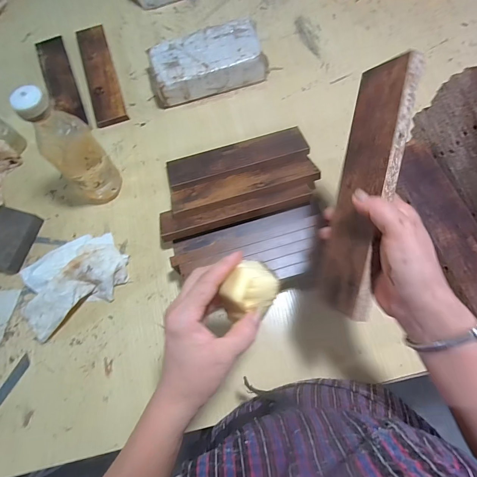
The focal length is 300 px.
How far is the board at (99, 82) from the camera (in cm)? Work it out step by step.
Endpoints: (87, 28), (113, 125)
Physical size ≈ 20.1 cm
Size in the image = sqrt((113 - 87)^2 + (125 - 28)^2) = 100 px
Depth = focal length * physical size / size in the image = 300 * 20.1 / 100 = 60.3 cm
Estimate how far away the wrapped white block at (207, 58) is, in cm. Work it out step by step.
Endpoints: (150, 78), (261, 47)
Physical size ≈ 22.3 cm
Size in the image = sqrt((261 - 150)^2 + (78 - 47)^2) = 115 px
Depth = focal length * physical size / size in the image = 300 * 22.3 / 115 = 58.2 cm
